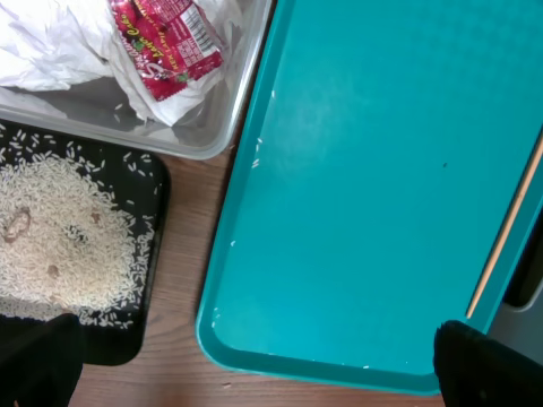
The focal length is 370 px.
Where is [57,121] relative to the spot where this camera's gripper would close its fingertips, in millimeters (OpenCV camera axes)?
(-129, -85, 127)

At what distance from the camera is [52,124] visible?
0.22 meters

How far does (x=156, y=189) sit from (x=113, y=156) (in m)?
0.04

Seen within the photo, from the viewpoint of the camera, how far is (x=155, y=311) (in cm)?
34.2

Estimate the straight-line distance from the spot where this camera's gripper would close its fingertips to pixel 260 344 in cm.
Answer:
29.2

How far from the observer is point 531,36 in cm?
33.8

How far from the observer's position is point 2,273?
1.001 feet

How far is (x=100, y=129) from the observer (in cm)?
22.2

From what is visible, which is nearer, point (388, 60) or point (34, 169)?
point (34, 169)

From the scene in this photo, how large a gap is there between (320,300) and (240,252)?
96 millimetres

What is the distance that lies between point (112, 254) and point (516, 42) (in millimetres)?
409

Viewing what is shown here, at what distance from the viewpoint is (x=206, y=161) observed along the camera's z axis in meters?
0.32

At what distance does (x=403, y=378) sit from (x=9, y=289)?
1.315 feet

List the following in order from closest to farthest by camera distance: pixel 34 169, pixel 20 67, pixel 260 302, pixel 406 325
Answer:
1. pixel 20 67
2. pixel 34 169
3. pixel 260 302
4. pixel 406 325

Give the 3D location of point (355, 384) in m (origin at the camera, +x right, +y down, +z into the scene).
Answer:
(0.088, 0.191, 0.385)

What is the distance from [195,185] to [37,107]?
13.0 centimetres

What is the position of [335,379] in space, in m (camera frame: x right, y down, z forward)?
(0.066, 0.183, 0.381)

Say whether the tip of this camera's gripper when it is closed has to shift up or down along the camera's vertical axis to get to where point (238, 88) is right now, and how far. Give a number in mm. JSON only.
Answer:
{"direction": "up", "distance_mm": 104}

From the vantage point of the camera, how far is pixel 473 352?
0.08 meters

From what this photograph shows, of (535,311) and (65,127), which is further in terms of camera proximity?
(535,311)

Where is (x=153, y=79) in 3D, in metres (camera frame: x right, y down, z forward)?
(-0.084, -0.088, 0.258)

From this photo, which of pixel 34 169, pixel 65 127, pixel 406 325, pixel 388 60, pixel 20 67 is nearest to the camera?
pixel 65 127

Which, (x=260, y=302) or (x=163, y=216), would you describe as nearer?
(x=163, y=216)

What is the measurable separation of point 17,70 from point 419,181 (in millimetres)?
345

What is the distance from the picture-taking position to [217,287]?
0.34m

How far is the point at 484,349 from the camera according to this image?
0.08 metres

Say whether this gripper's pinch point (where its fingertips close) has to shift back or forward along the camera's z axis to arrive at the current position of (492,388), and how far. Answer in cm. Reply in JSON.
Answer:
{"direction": "back", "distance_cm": 2.0}
